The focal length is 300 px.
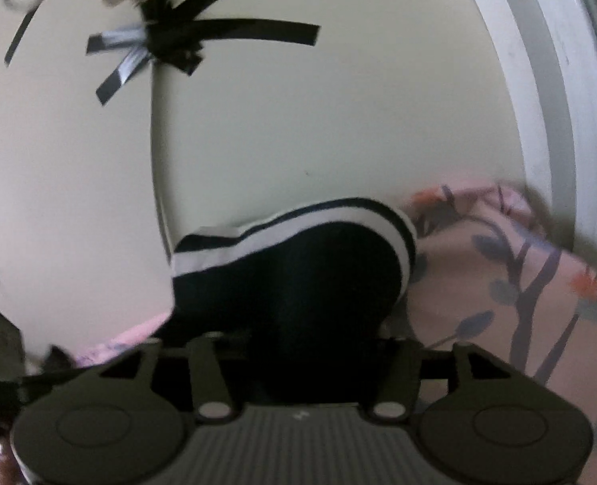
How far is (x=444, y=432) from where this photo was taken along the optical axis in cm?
4.8

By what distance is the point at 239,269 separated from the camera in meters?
0.181

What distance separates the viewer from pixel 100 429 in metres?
0.044

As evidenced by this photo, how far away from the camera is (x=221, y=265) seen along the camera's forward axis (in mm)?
185

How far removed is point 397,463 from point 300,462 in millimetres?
18

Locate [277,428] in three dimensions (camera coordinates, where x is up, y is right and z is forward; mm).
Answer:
(-39, -5, 54)

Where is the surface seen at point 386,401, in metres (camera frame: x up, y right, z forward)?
(-0.037, 0.021, 0.061)

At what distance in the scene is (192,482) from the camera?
3.7 centimetres

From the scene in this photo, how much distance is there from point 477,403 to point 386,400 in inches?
0.92

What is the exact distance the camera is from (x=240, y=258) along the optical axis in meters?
0.183

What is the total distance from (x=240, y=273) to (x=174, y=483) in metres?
0.146

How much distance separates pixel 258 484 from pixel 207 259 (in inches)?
6.41

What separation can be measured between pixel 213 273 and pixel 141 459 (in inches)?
5.82

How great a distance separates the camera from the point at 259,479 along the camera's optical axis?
0.131 feet

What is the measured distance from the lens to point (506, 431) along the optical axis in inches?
1.71

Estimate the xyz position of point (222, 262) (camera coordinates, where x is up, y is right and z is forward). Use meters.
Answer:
(-0.013, -0.048, 0.186)

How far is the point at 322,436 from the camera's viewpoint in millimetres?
51
